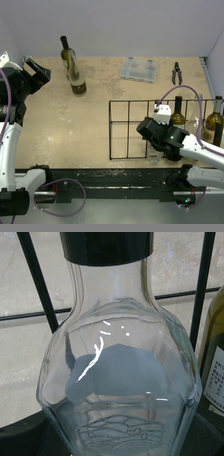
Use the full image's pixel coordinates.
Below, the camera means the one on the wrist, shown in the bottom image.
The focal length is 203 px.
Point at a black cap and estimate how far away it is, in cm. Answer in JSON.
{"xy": [105, 246], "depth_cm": 7.2}
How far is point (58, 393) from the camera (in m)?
0.090
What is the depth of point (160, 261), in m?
0.281
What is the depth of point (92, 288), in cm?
8.5
